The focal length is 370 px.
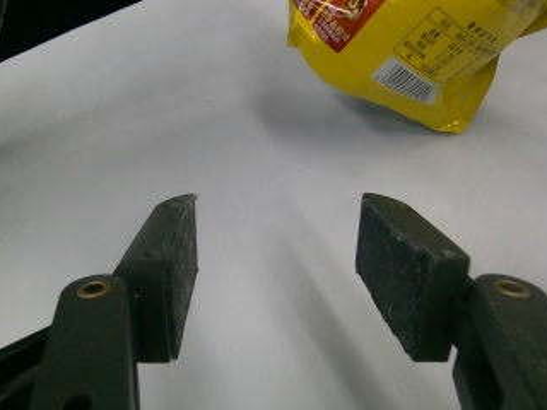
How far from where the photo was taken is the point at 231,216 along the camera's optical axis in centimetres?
17.8

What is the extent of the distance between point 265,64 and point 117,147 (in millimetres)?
111

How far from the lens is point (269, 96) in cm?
22.7

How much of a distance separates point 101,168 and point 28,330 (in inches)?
3.76

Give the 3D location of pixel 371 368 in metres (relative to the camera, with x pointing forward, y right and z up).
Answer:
(0.130, 0.034, -0.056)

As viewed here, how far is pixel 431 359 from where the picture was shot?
7.7 centimetres

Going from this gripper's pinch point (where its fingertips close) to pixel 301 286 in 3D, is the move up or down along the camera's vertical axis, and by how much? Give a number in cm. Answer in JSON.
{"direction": "down", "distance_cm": 2.6}

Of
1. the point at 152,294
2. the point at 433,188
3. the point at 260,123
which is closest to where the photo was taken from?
the point at 152,294

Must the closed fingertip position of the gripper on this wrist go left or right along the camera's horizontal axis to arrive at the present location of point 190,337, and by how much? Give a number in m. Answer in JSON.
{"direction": "left", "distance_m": 0.034}

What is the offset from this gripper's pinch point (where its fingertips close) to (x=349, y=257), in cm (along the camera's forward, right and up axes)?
(4.4, 3.0, -1.5)

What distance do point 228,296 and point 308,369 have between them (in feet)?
0.14

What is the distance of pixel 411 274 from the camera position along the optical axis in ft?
0.25

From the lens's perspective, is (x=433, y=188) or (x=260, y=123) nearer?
(x=433, y=188)

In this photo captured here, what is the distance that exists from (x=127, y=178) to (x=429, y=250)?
0.17 metres

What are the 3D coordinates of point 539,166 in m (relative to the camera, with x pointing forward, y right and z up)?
(0.168, 0.115, 0.017)

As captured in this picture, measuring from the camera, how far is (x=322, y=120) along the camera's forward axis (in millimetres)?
207

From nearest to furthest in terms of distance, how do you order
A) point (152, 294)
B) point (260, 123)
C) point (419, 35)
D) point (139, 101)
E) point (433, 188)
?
point (152, 294) < point (419, 35) < point (433, 188) < point (260, 123) < point (139, 101)

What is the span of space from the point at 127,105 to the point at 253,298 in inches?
6.56

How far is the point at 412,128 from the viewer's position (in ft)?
0.63

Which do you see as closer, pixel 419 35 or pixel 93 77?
pixel 419 35

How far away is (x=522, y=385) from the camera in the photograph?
51mm

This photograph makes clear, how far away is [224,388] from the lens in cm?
13.3

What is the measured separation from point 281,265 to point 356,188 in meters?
0.05

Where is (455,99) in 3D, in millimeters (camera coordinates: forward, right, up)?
(174, 82, 48)

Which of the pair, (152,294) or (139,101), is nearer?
(152,294)

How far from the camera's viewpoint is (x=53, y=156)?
226 mm

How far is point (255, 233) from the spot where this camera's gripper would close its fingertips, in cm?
5.8
